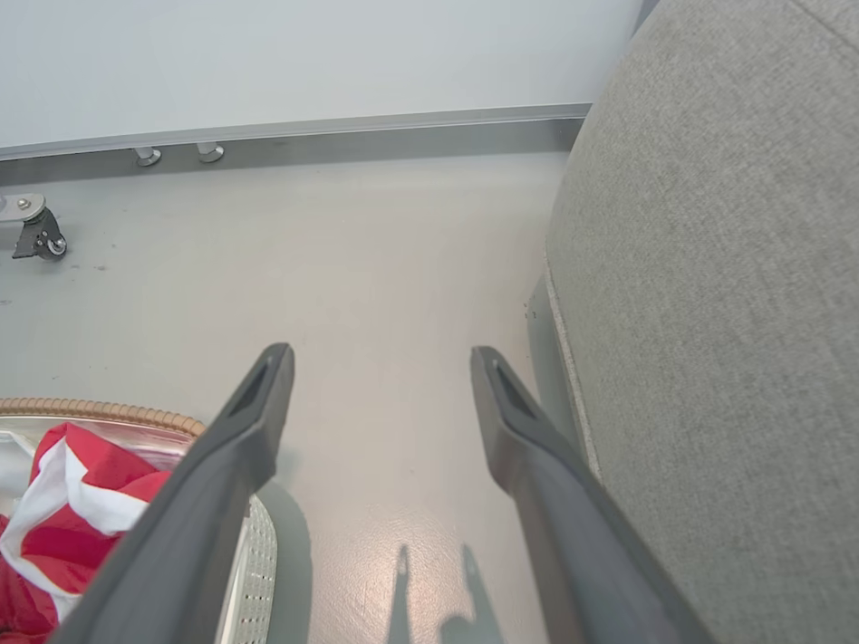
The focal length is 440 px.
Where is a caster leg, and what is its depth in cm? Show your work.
Location: (39, 236)
Edges: (39, 256), (43, 209)
Size in the image = √((43 − 39)² + (256 − 209)²) = 47 px
Physical size ≈ 6.0 cm
Distance from the camera = focal length × physical size ÷ size in the image = 440 × 6.0 ÷ 47 = 56.2 cm
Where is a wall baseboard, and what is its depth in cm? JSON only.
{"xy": [329, 128], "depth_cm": 57.4}
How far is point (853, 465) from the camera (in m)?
0.112
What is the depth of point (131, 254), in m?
0.583
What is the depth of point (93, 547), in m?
0.261
